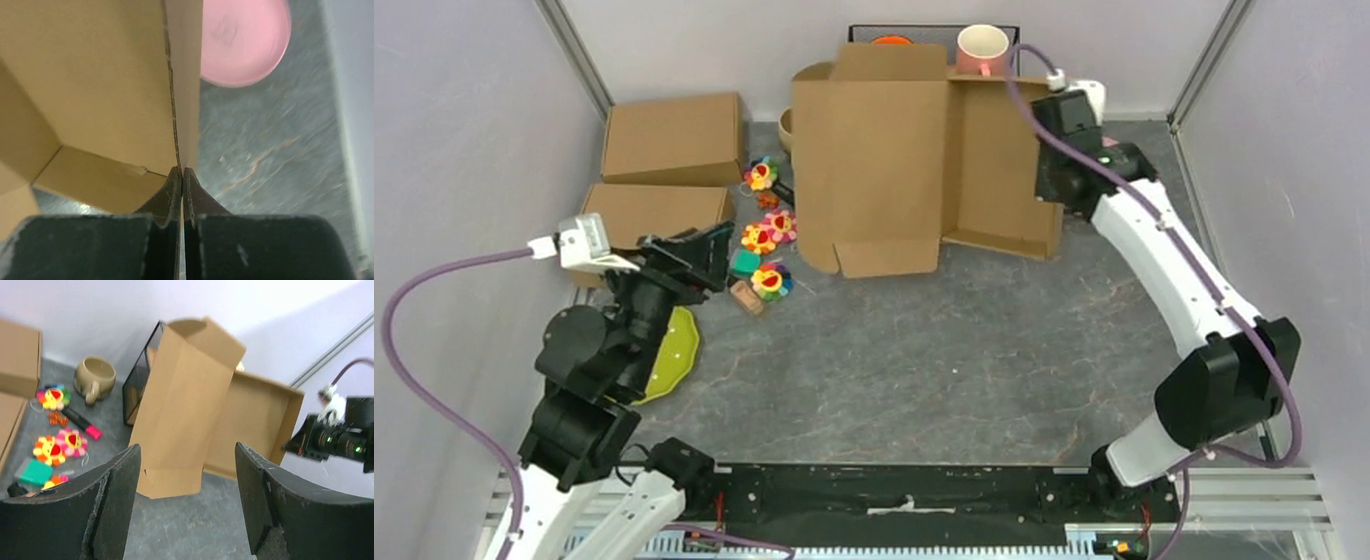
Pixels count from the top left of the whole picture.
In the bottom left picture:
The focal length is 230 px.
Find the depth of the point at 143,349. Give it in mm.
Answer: about 705 mm
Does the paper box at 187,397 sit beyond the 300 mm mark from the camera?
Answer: yes
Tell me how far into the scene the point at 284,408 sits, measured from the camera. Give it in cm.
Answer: about 59.2 cm
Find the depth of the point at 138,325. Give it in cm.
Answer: about 64.2 cm
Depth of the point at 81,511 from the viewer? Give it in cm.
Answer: about 7.1 cm
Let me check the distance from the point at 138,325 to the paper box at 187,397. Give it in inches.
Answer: about 12.7 in
